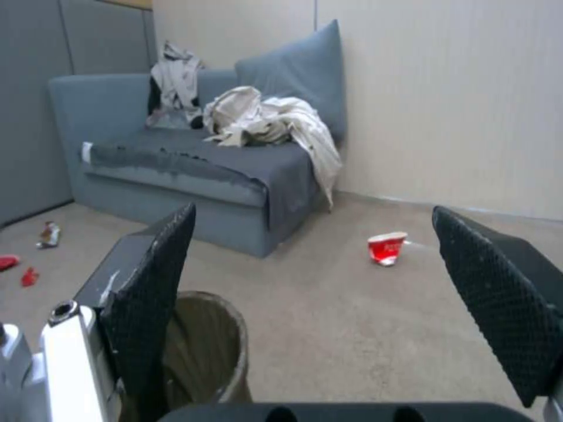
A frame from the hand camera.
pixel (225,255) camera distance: 4.0 feet
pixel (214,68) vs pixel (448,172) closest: pixel (448,172)
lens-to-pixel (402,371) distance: 2.3 feet
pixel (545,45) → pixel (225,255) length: 4.9 feet
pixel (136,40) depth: 6.6 feet
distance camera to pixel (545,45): 3.9 feet
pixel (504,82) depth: 4.2 feet
